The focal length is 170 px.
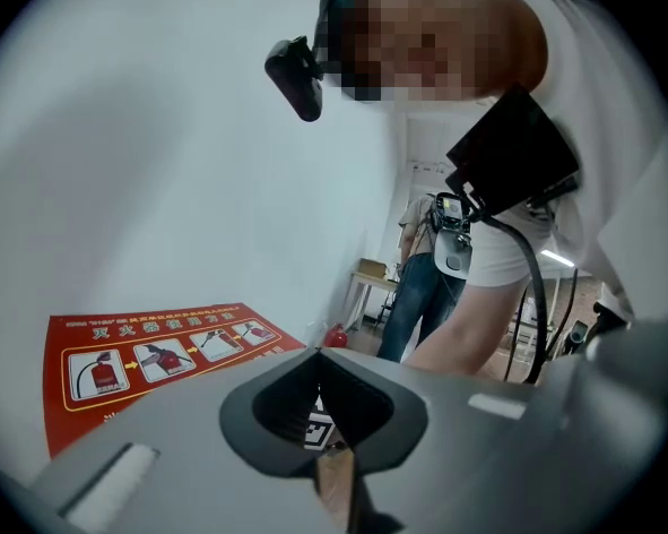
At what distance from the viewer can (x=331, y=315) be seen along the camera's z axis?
1.075 meters

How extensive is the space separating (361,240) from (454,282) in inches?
27.00

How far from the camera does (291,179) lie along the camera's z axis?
423mm

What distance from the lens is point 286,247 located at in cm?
48.9

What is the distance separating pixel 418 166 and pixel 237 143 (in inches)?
139.77

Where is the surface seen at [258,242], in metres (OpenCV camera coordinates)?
(-0.182, -0.059, 0.387)

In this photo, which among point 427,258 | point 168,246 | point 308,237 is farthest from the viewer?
point 427,258

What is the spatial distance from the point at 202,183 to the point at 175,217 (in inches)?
2.92

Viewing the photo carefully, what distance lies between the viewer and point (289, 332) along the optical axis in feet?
2.076

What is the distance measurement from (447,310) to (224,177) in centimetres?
100.9

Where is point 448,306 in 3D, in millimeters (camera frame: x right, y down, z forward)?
(577, 194, 765)

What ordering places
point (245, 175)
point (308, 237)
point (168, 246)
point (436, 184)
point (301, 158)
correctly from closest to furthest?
point (168, 246) → point (245, 175) → point (301, 158) → point (308, 237) → point (436, 184)

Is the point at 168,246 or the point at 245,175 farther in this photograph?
the point at 245,175

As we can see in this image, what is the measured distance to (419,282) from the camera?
800 mm

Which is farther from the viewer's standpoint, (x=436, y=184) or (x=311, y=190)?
(x=436, y=184)

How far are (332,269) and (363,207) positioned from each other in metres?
0.493

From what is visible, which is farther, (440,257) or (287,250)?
(440,257)

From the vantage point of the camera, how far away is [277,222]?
427 millimetres

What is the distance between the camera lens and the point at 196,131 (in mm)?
185

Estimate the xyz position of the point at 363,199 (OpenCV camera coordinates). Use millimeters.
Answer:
(187, -424, 1032)

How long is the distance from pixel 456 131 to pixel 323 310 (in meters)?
3.057

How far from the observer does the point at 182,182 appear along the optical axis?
0.199 meters

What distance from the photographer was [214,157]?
0.757 ft
